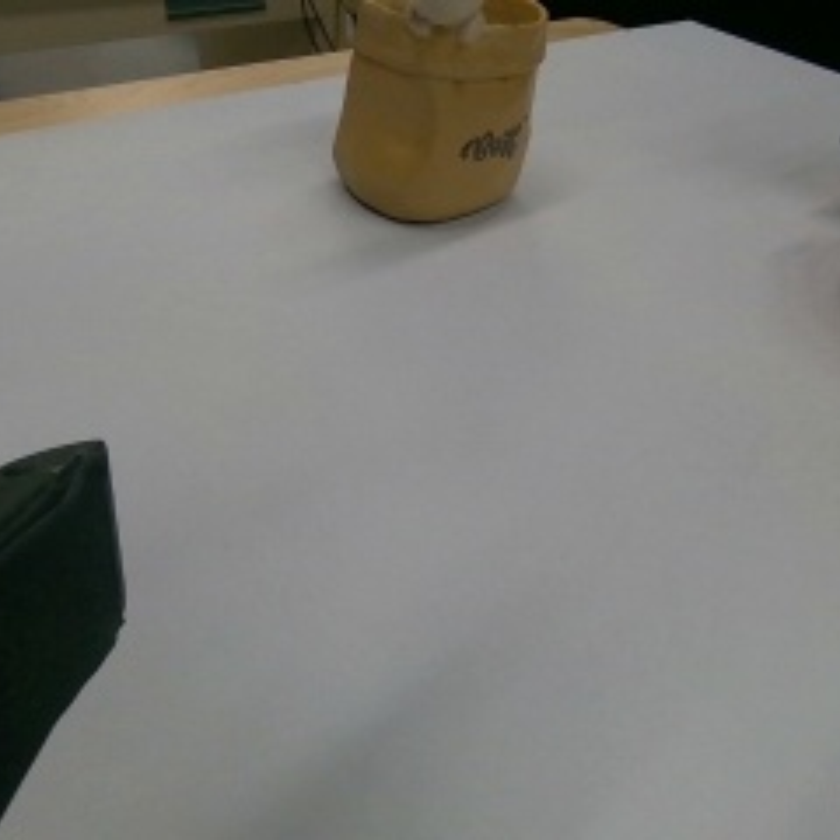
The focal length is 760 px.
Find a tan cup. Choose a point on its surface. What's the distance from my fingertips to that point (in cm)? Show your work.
Where the fingertips would meet: at (471, 470), depth ≈ 11.4 cm
Tan cup: at (439, 89), depth ≈ 28.4 cm
Ahead = object depth − fingertip depth = 28.4 − 11.4 = 17.0 cm
Right of the fingertips ≈ 0.3 cm
Down from the fingertips ≈ -13.2 cm
Straight-line distance = √(ahead² + right² + down²) = √(17.0² + 0.3² + (-13.2)²) = 21.5 cm
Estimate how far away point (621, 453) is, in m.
0.227
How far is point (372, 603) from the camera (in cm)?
17.9
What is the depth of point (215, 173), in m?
0.341
